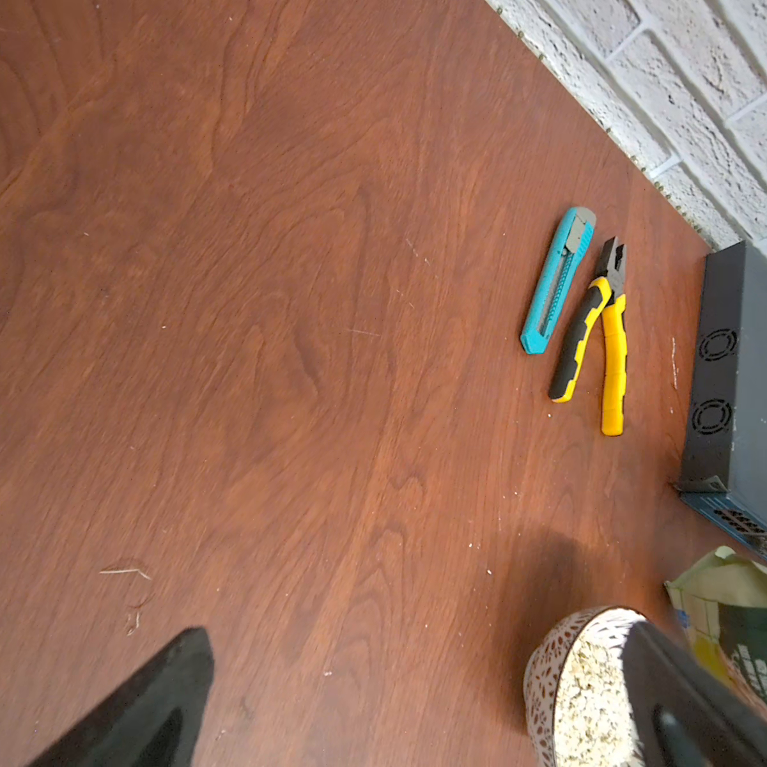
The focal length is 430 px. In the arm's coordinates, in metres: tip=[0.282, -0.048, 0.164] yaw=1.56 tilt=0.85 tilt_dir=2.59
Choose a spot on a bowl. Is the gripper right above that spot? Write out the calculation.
Bowl: at (543, 670)
Spot straight below the gripper: (272, 561)
Error right in the picture ≈ 0.149 m
Error up in the picture ≈ -0.061 m
Picture right, in the arm's axes = (cos(yaw), sin(yaw)) = (cos(1.56), sin(1.56)) = (0.011, 1.000)
Picture up, in the arm's axes = (-sin(yaw), cos(yaw)) = (-1.000, 0.011)
Move = error right × picture right + error up × picture up = 0.149 × (0.011, 1.000) + (-0.061) × (-1.000, 0.011) = (0.063, 0.148) m
Goal = tip + move = (0.282, -0.048) + (0.063, 0.148) = (0.345, 0.100) m
Length of the move = √(0.063² + 0.148²) = 0.161 m
Lined up (within 0.02 m)? 0.161 ≥ 0.02, so no
